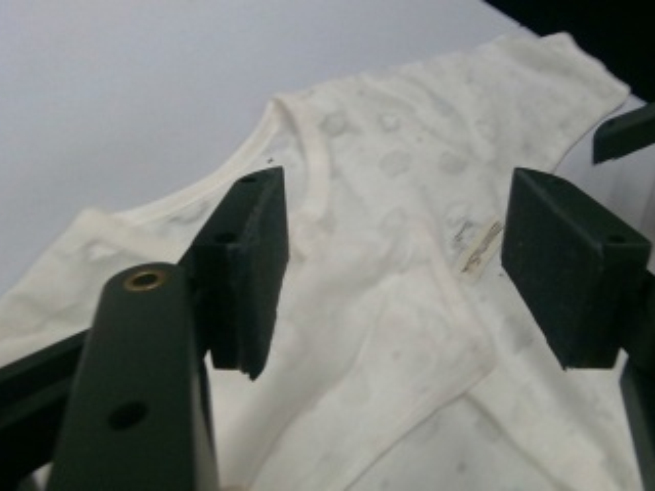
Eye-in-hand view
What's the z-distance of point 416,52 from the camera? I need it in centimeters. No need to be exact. approx. 30 centimeters
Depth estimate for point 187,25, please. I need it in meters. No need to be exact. approx. 0.27 meters
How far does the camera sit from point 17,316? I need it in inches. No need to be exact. approx. 6 inches
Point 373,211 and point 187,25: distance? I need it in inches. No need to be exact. approx. 6 inches
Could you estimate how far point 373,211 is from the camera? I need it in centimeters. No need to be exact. approx. 22 centimeters
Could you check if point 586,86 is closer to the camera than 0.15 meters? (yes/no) no
